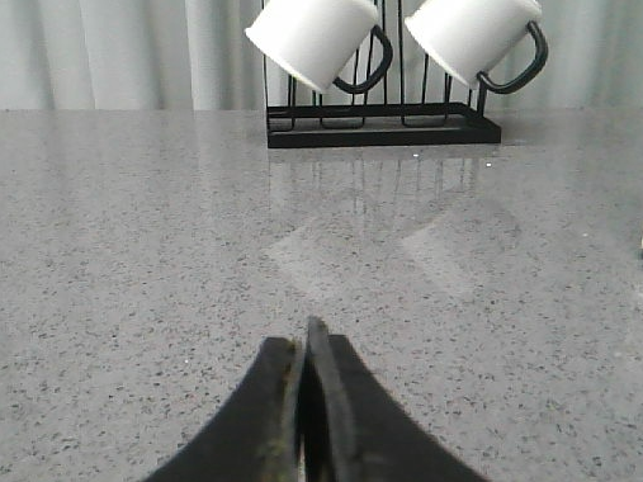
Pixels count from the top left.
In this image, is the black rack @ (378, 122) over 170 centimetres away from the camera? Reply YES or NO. NO
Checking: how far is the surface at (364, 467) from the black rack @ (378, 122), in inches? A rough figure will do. 25 inches
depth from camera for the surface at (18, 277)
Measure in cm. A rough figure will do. 35 centimetres
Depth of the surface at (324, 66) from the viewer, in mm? 536 millimetres
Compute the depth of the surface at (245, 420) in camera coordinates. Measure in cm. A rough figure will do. 8 centimetres
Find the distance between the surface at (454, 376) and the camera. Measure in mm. 262 millimetres
